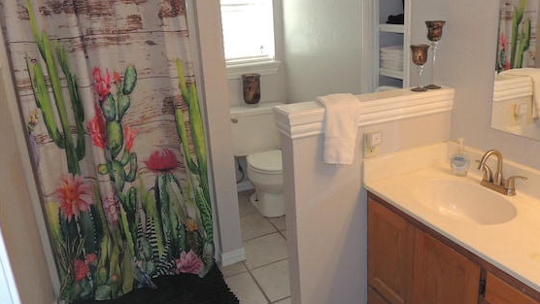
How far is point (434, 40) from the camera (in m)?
2.020
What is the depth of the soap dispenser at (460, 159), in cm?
203.3
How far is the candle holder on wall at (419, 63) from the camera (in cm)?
204.3
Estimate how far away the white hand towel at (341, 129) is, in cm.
181.3
